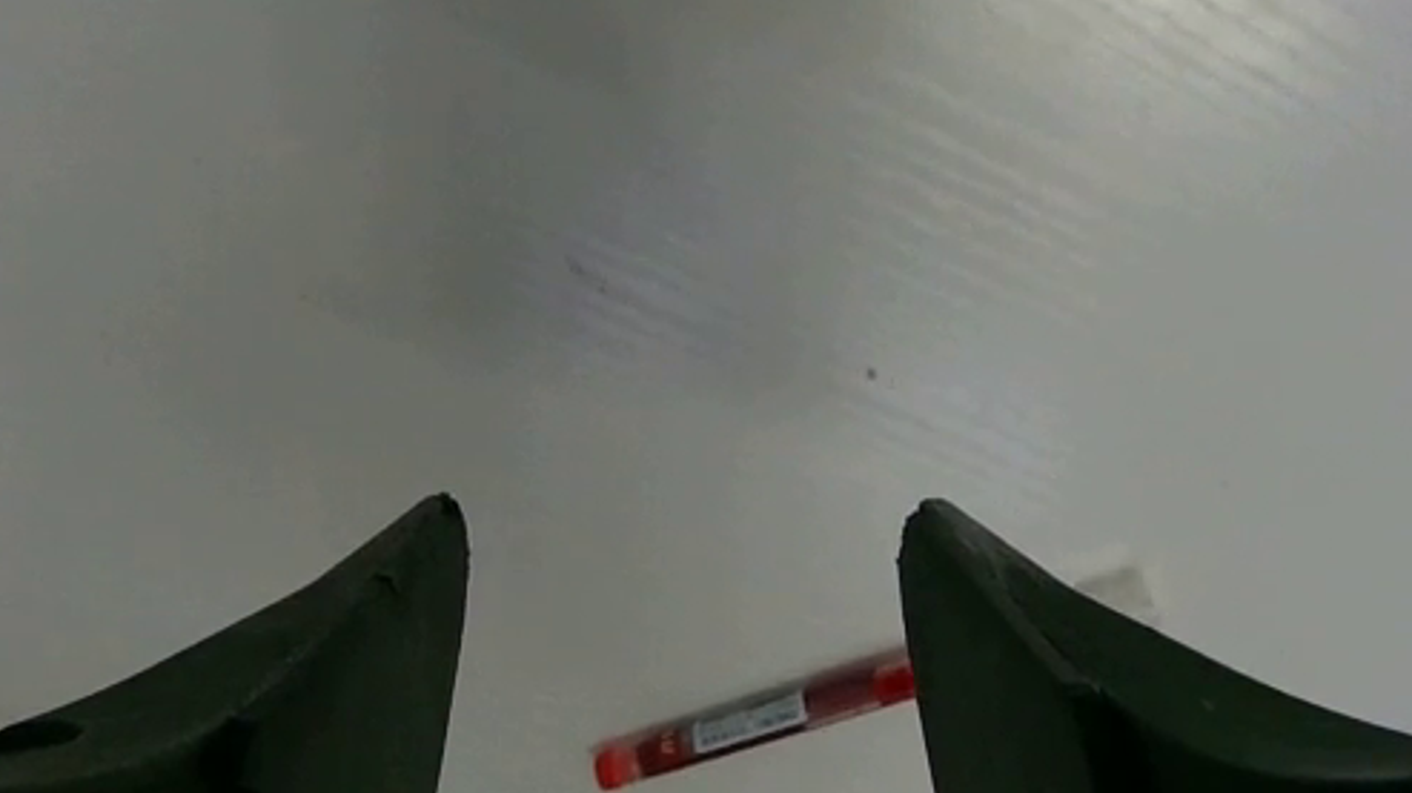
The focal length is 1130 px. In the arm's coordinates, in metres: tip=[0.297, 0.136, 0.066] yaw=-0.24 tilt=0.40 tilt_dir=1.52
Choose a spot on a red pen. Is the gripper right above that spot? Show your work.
Red pen: at (757, 719)
Where the gripper would land: (719, 274)
Error right in the image ≈ 0.011 m
Error up in the image ≈ -0.116 m
Image right, in the arm's axes = (cos(yaw), sin(yaw)) = (cos(-0.24), sin(-0.24)) = (0.971, -0.238)
Image up, in the arm's axes = (-sin(yaw), cos(yaw)) = (0.238, 0.971)
Move = error right · image right + error up · image up = 0.011 · (0.971, -0.238) + (-0.116) · (0.238, 0.971) = (-0.017, -0.115) m
New position = tip + move = (0.297, 0.136) + (-0.017, -0.115) = (0.280, 0.021) m
Length of the move = √((-0.017)² + (-0.115)²) = 0.116 m
Lined up (within 0.02 m)? 0.116 ≥ 0.02, so no
